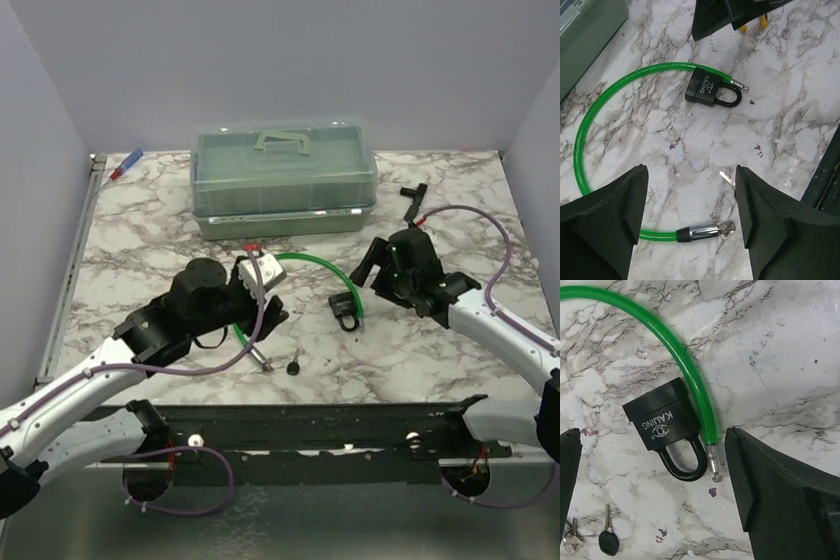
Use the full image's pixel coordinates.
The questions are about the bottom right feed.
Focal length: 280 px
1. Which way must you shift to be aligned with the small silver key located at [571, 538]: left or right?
left
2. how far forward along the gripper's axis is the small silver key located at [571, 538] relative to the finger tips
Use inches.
0.4
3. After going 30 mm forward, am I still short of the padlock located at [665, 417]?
Yes
